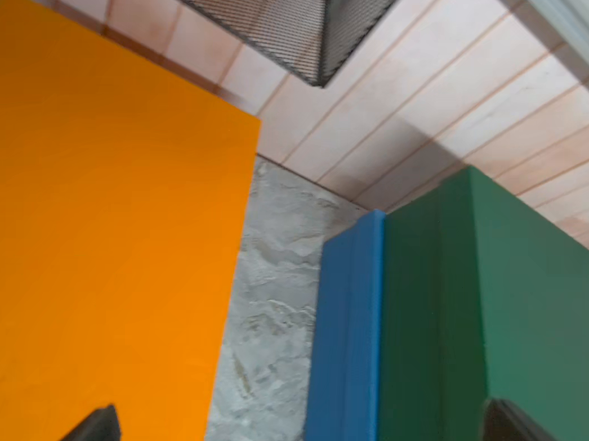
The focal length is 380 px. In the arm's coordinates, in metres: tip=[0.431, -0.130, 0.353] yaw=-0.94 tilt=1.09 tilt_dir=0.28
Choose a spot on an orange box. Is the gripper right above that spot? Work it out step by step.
Orange box: pixel (5, 289)
Spot straight below the gripper: (127, 429)
Error right in the picture ≈ -0.090 m
Error up in the picture ≈ 0.075 m
Picture right, in the arm's axes = (cos(yaw), sin(yaw)) = (cos(-0.94), sin(-0.94)) = (0.590, -0.808)
Picture up, in the arm's axes = (-sin(yaw), cos(yaw)) = (0.808, 0.590)
Move = error right × picture right + error up × picture up = -0.090 × (0.590, -0.808) + 0.075 × (0.808, 0.590) = (0.008, 0.117) m
Target = tip + move = (0.431, -0.130) + (0.008, 0.117) = (0.439, -0.013) m
Length of the move = √(0.008² + 0.117²) = 0.117 m
Lined up (within 0.02 m)? 0.117 ≥ 0.02, so no
